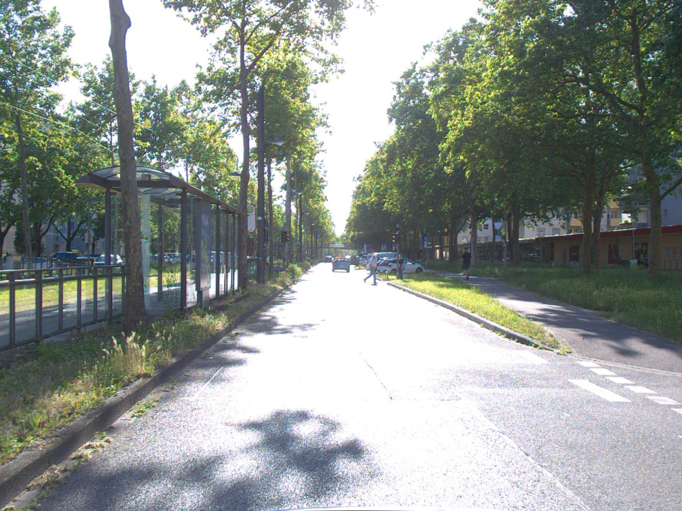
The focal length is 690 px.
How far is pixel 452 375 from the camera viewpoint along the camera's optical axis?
8940mm

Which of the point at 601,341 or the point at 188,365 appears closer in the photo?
the point at 188,365

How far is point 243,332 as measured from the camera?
1366 cm

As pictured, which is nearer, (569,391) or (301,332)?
(569,391)

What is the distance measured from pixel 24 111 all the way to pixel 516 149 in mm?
22861

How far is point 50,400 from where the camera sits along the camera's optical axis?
6132 mm

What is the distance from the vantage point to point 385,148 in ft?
213

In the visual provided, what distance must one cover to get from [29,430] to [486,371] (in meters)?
5.98

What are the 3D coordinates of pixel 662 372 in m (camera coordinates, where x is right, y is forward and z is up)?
(4.45, 9.46, -1.55)

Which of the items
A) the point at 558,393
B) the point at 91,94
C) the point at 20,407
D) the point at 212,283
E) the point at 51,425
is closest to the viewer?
the point at 51,425

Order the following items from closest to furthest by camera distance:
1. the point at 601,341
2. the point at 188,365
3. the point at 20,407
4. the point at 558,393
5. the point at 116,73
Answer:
the point at 20,407
the point at 558,393
the point at 188,365
the point at 116,73
the point at 601,341

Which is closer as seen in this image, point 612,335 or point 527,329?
point 612,335

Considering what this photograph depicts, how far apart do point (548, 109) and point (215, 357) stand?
79.2 feet

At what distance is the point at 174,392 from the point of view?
7605mm

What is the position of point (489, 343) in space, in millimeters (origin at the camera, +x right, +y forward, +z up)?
(2723, 12589, -1531)

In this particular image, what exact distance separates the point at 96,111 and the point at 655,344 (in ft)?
144

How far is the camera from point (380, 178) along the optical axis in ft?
253

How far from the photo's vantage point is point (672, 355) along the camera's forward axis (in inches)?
418

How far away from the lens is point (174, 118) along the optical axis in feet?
196

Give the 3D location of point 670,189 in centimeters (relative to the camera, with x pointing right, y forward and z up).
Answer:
(1294, 2677, 248)

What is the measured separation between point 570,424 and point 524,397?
119cm

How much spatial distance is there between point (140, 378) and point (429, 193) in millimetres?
59015

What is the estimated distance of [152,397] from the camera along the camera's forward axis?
7.36m
